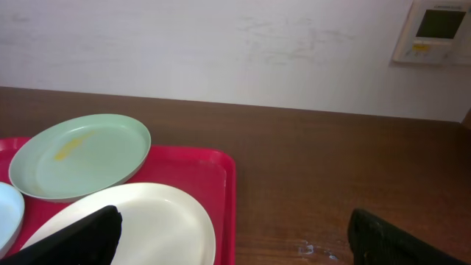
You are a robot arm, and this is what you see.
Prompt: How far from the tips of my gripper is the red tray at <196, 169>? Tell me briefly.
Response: 29.2 cm.

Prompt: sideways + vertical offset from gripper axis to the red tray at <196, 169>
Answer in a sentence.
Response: Shift 6.0 cm to the left and 14.2 cm down.

